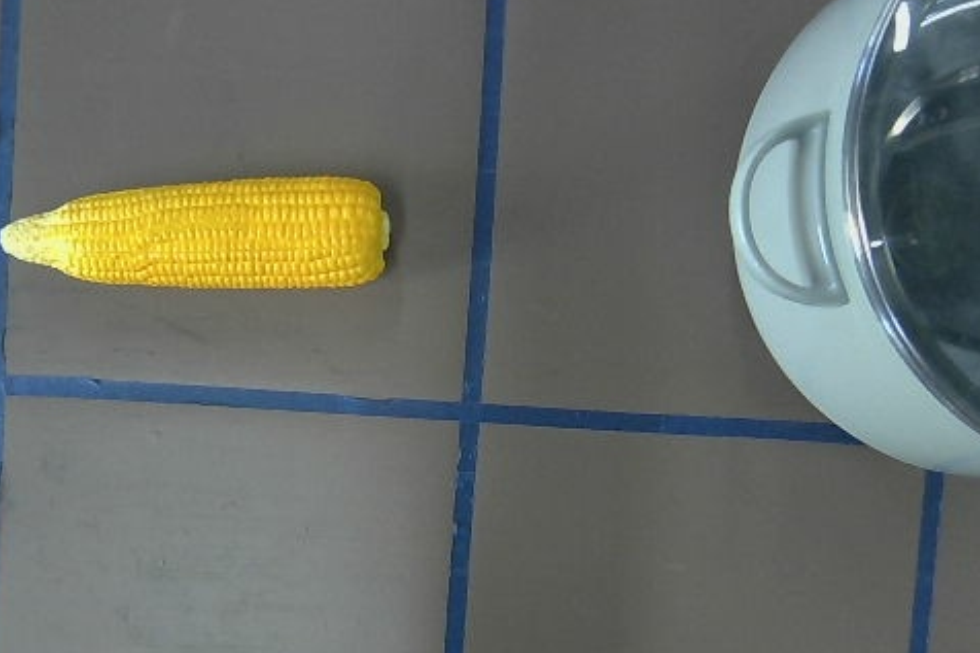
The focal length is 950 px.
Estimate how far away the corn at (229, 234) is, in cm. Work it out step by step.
Physical size ≈ 18.4 cm
Opposite edges: (0, 242), (389, 230)
Size in the image = sqrt((389 - 0)^2 + (242 - 230)^2) = 389 px
Depth = focal length * physical size / size in the image = 950 * 18.4 / 389 = 44.9 cm
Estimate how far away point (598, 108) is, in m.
0.476
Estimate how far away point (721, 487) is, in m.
0.486
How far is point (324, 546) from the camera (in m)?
0.485
